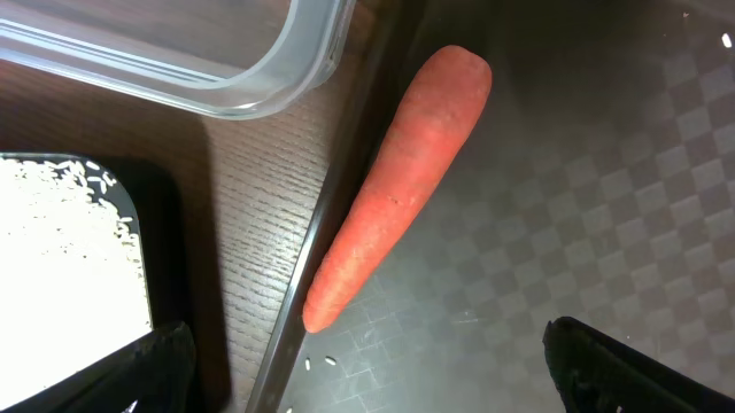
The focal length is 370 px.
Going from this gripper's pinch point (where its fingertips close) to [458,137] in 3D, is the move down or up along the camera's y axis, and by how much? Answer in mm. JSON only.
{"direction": "up", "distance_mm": 60}

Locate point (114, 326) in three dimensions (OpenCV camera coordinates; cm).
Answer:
(-13.3, 6.2, 19.2)

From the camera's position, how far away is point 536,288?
182mm

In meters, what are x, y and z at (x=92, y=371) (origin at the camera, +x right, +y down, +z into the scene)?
(-0.049, 0.029, 0.065)

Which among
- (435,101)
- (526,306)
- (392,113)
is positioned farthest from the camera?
(526,306)

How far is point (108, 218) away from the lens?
177 mm

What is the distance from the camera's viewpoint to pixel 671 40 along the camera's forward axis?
0.152 m

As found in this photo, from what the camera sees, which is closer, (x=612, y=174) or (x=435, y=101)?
(x=435, y=101)

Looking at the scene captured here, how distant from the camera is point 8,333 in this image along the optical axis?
198 millimetres

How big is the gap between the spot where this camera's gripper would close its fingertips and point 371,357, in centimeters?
10.9

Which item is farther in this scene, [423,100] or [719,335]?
[719,335]

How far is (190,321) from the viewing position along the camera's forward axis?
7.55 inches

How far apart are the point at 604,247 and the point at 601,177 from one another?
34 millimetres

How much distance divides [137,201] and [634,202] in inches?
8.29

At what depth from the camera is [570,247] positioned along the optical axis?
176 millimetres

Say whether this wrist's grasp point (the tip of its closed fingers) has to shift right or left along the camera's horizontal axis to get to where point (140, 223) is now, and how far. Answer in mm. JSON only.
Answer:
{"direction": "left", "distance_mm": 86}

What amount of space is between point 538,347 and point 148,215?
191 mm

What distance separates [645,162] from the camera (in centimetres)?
16.4

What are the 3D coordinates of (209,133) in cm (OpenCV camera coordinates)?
(-7.5, -3.4, 17.3)

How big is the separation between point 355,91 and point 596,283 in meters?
0.147

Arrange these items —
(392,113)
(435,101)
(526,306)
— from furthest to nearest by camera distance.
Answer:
(526,306) → (392,113) → (435,101)

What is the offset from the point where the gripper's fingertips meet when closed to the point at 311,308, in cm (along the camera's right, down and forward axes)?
(-2.6, 1.2, 7.4)

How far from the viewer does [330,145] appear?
17.1 cm

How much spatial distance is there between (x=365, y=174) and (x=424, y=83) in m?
0.048

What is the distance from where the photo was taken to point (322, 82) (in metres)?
0.162

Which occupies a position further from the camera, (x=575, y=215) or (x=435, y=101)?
(x=575, y=215)
